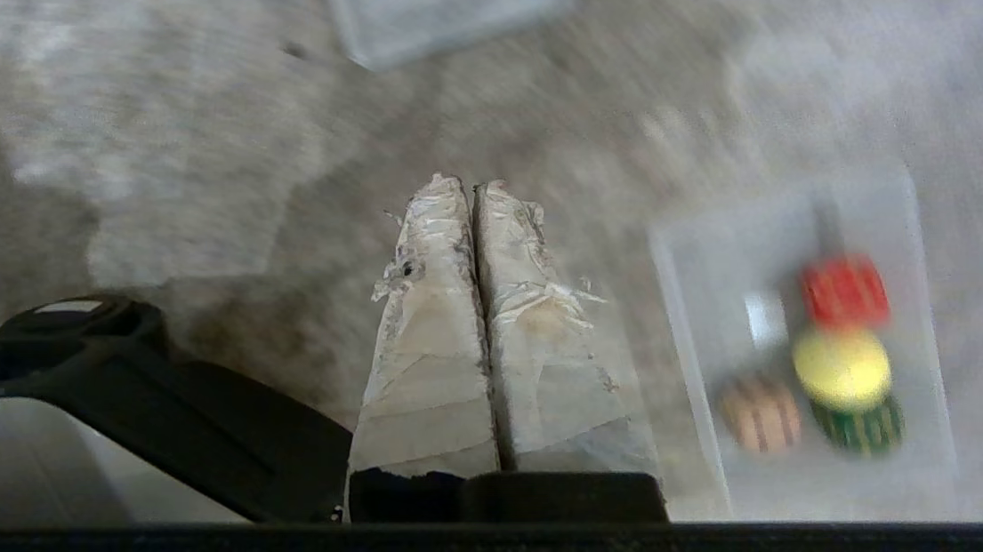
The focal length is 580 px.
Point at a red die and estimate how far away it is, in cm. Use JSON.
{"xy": [846, 300], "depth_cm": 45.2}
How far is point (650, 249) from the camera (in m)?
0.504
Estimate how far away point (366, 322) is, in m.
0.538
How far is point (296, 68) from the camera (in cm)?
48.7
